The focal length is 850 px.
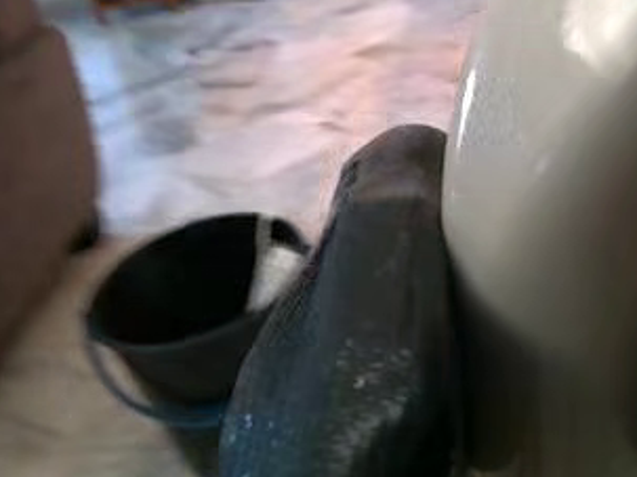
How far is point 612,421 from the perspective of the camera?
0.07 m

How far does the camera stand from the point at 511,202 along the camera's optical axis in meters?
0.06

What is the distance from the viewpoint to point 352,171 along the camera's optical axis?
0.09 m

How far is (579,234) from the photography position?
0.06 meters

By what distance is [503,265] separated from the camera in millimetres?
66

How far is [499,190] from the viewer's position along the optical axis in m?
0.06

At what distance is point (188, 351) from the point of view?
1.01 m

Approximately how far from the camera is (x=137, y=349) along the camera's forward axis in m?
1.02

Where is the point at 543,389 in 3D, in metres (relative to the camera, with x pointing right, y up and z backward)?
(0.019, -0.013, -0.070)

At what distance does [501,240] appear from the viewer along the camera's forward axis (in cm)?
6.5
